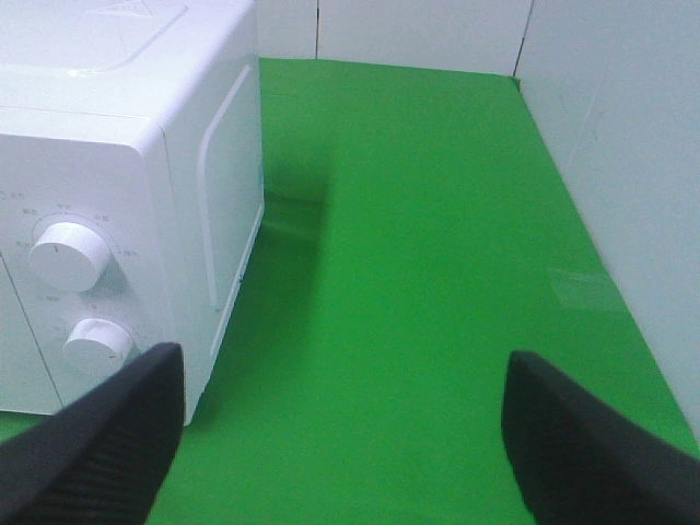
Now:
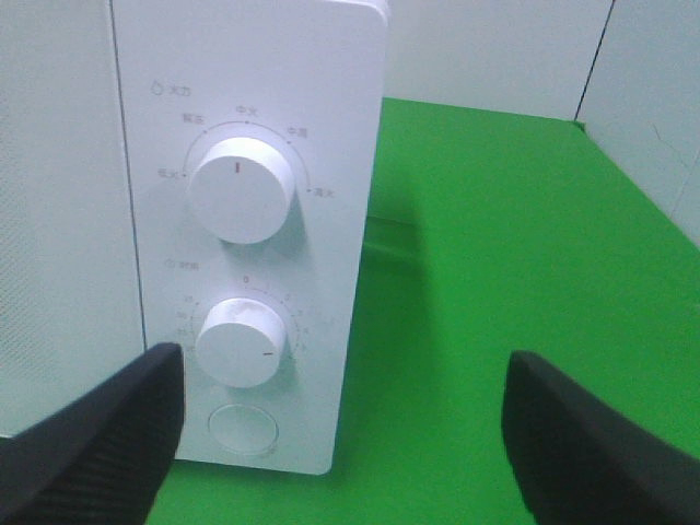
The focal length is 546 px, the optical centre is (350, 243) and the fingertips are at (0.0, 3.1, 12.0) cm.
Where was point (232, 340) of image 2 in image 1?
[85, 349]
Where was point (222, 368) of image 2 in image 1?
[84, 365]
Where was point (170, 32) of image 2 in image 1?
out of view
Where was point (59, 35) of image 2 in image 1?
out of view
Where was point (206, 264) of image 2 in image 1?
[64, 297]
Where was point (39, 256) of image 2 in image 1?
out of view
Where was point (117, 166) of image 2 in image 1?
out of view
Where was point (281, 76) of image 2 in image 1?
[80, 186]
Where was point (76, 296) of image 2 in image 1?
out of view
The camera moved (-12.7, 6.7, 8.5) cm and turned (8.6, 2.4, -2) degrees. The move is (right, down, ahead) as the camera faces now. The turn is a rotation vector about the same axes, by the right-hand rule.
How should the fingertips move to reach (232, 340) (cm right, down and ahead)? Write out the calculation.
In image 1: (85, 349)
Lens distortion: small
With the camera's turn undone = (85, 349) rotated by (-8.6, -2.4, 2) degrees = (39, 430)
Shift in x = 39 - 232 = -193 px
Pixels from centre = 39 - 350 = -311 px
Depth = (focal length · move right - pixels from centre · move ahead) / shift = (546 · (-12.7) - (-311) · 8.5) / (-193) = (-6934.2 - (-2643.5)) / (-193) = -4290.7 / (-193) = 22.2 cm
Right of the camera = (x - centre x) · depth / focal length = (232 - 350) · 22.2 / 546 = -4.8 cm
Down from the camera = (y - centre y) · depth / focal length = (340 - 243) · 22.2 / 546 = 3.9 cm
Offset = (right, down, depth) - fingertips = (-4.8, 3.9, 22.2) - (0.0, 3.1, 12.0) = (-4.8, 0.8, 10.2) cm
If I closed now, would that point be between the fingertips? no
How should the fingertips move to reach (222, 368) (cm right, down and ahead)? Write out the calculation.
In image 1: (84, 365)
Lens distortion: small
With the camera's turn undone = (84, 365) rotated by (-8.6, -2.4, 2) degrees = (36, 448)
Shift in x = 36 - 222 = -186 px
Pixels from centre = 36 - 350 = -314 px
Depth = (focal length · move right - pixels from centre · move ahead) / shift = (546 · (-12.7) - (-314) · 8.5) / (-186) = (-6934.2 - (-2669)) / (-186) = -4265.2 / (-186) = 22.9 cm
Right of the camera = (x - centre x) · depth / focal length = (222 - 350) · 22.9 / 546 = -5.4 cm
Down from the camera = (y - centre y) · depth / focal length = (368 - 243) · 22.9 / 546 = 5.2 cm
Offset = (right, down, depth) - fingertips = (-5.4, 5.2, 22.9) - (0.0, 3.1, 12.0) = (-5.4, 2.1, 10.9) cm
If I closed now, would that point be between the fingertips? no
